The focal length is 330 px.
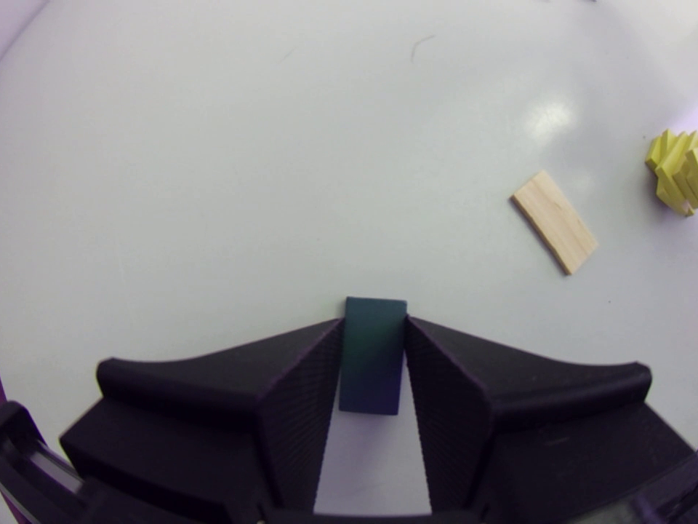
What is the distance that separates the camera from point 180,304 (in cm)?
12.7

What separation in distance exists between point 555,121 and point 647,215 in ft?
0.212

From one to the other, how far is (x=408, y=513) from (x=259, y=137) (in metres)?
0.171

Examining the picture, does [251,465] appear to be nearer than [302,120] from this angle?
Yes

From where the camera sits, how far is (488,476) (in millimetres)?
48

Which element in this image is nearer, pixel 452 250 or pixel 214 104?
pixel 452 250

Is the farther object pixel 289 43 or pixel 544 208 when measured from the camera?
pixel 289 43

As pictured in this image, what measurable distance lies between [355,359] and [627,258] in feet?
0.416

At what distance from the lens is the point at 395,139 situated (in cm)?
12.4

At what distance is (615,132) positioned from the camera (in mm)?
112

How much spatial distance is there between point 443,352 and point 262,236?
8.1cm

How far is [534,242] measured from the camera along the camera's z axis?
0.113 metres

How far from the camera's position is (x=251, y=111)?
0.134 metres

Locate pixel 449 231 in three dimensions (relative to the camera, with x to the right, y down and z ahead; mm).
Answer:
(37, -11, 118)

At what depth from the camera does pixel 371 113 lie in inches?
4.99

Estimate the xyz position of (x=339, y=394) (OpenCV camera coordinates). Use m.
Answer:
(-0.005, 0.055, 0.129)

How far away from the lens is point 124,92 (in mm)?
149

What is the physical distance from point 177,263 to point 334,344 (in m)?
0.076

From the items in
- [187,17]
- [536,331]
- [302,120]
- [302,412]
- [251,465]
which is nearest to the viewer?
[251,465]

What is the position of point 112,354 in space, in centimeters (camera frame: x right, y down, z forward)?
(-11.9, 4.8, 13.0)

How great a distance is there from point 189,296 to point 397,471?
109mm

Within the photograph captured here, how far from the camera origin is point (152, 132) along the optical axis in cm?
14.0

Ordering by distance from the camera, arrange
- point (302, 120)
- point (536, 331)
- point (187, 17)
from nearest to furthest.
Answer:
point (536, 331) < point (302, 120) < point (187, 17)
